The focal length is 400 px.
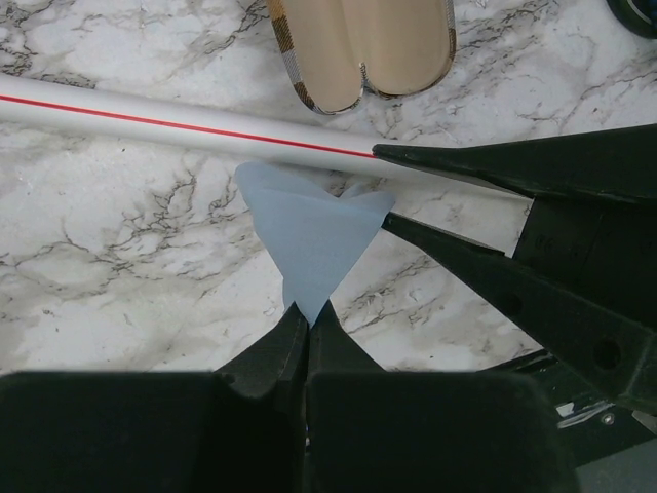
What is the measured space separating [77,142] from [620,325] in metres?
0.294

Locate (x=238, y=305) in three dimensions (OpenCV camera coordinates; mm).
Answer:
(-69, 40, 299)

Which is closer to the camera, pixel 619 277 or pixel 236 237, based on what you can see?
pixel 619 277

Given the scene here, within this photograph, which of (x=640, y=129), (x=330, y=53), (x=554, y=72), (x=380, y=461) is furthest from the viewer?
(x=554, y=72)

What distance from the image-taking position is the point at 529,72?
0.276 meters

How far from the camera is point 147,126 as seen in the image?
0.231 metres

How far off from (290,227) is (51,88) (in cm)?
17.6

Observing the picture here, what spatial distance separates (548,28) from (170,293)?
0.320 meters

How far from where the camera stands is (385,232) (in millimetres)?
296

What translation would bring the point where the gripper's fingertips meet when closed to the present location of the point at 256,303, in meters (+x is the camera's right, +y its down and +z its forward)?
(-0.050, 0.020, 0.151)

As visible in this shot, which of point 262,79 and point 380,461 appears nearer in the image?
point 380,461

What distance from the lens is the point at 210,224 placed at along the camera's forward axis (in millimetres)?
279

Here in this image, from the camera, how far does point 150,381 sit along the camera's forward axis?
3.3 centimetres

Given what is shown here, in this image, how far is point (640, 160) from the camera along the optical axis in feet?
0.345

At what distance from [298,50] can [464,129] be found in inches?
5.22

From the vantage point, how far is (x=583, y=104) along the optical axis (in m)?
0.287

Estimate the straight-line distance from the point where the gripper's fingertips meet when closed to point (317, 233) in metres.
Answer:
0.025

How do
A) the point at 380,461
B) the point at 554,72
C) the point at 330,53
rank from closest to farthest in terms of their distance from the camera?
the point at 380,461
the point at 330,53
the point at 554,72

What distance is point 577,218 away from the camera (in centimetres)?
14.9

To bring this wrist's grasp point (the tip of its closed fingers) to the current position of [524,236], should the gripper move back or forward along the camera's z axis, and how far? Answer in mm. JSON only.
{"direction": "forward", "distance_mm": 34}

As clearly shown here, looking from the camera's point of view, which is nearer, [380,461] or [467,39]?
[380,461]

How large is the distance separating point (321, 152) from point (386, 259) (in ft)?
0.324

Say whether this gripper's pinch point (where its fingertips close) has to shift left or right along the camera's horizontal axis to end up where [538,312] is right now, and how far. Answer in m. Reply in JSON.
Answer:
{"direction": "right", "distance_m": 0.070}

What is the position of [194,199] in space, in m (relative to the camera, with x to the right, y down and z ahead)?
(-0.093, -0.035, 0.273)

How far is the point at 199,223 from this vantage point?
0.911 ft

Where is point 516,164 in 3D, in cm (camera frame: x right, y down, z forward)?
(6.2, -2.9, 13.3)

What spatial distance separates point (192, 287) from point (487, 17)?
10.72 inches
